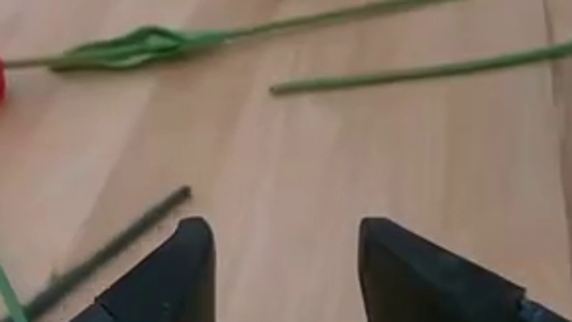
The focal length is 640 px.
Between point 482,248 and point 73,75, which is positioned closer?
point 482,248

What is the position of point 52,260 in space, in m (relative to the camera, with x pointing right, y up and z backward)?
(-0.095, -0.040, -0.250)

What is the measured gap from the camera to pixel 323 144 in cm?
29.3

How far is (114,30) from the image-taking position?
351mm

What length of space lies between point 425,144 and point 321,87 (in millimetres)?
59

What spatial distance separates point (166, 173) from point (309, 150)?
0.215 feet

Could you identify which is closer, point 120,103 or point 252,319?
point 252,319

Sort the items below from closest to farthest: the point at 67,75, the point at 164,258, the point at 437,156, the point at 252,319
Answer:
the point at 164,258 → the point at 252,319 → the point at 437,156 → the point at 67,75

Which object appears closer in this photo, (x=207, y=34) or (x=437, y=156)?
(x=437, y=156)

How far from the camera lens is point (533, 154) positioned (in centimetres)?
29.0

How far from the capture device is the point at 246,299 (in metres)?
0.240

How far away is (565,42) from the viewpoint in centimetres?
34.1

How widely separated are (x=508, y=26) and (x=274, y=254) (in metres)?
0.191

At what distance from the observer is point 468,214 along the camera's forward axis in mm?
267

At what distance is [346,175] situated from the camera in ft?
0.920

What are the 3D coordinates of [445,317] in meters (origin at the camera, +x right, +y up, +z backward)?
(0.018, -0.018, -0.075)

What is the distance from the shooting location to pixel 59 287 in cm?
24.1

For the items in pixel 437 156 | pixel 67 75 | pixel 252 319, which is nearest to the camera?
pixel 252 319

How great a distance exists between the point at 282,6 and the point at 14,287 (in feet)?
0.695

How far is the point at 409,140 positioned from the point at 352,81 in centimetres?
4.5

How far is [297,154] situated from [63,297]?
0.117 m

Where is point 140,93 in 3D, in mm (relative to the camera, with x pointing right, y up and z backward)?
(-74, 34, -316)

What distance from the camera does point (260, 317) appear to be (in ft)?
0.771
